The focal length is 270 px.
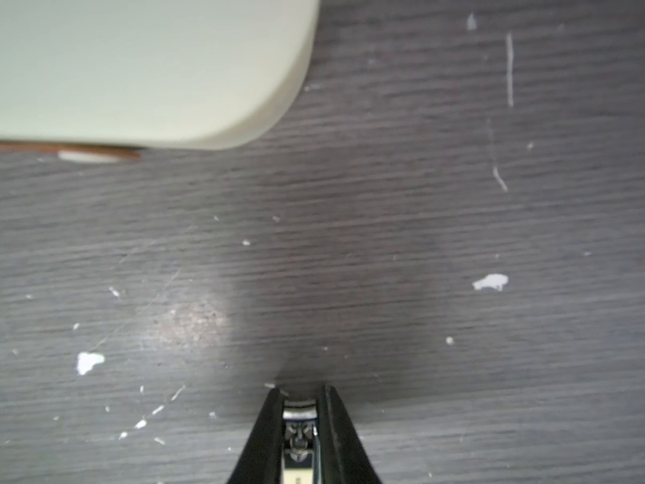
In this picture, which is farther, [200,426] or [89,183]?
[200,426]

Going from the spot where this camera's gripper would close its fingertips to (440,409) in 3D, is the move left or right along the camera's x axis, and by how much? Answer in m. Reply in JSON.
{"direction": "right", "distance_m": 0.046}

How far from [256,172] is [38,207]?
0.215 feet

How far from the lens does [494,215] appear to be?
0.276ft

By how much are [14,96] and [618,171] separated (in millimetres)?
147

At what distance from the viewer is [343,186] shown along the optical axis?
0.08m

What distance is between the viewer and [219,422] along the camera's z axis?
9.8 cm

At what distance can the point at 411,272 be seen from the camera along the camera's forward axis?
8.8 centimetres

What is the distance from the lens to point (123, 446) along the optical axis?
99 millimetres

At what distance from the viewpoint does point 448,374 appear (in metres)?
0.10

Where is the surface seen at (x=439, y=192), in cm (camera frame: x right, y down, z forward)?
(3.4, -1.4, 8.2)

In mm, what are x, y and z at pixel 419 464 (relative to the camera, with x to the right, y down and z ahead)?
(37, 81, 107)

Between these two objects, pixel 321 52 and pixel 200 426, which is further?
pixel 200 426

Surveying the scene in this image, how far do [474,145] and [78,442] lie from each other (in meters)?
0.17

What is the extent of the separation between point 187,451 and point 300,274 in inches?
3.12

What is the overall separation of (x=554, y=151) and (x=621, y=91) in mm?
21

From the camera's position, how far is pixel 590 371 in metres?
0.10

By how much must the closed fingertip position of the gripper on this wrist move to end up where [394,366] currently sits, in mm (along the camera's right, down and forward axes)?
(28, -10, 1)

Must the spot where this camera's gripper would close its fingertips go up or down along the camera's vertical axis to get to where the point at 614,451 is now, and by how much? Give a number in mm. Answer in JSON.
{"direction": "down", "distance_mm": 24}

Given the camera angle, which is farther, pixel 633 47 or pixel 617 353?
pixel 617 353

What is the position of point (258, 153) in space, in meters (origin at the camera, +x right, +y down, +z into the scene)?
(-0.018, -0.023, 0.077)

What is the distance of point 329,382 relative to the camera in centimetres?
9.6

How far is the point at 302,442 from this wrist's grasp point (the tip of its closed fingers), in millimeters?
13

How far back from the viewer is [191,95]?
1.86 inches

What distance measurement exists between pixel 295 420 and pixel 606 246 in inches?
4.42
